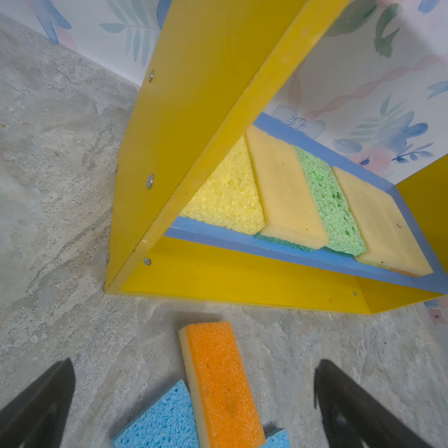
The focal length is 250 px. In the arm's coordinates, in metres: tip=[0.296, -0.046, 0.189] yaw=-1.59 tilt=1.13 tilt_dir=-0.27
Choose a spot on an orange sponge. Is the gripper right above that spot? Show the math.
Orange sponge: pixel (219, 383)
Spot straight below the gripper: (96, 399)
Gap right in the picture ≈ 0.113 m
Gap up in the picture ≈ 0.013 m
Picture right, in the arm's axes = (cos(yaw), sin(yaw)) = (cos(-1.59), sin(-1.59)) = (-0.019, -1.000)
Picture up, in the arm's axes = (-sin(yaw), cos(yaw)) = (1.000, -0.019)
Move = gap right × picture right + gap up × picture up = 0.113 × (-0.019, -1.000) + 0.013 × (1.000, -0.019) = (0.011, -0.113) m
Target = tip + move = (0.296, -0.046) + (0.011, -0.113) = (0.307, -0.159) m
Length of the move = √(0.011² + (-0.113)²) = 0.114 m
Lined up (within 0.02 m)? 0.114 ≥ 0.02, so no
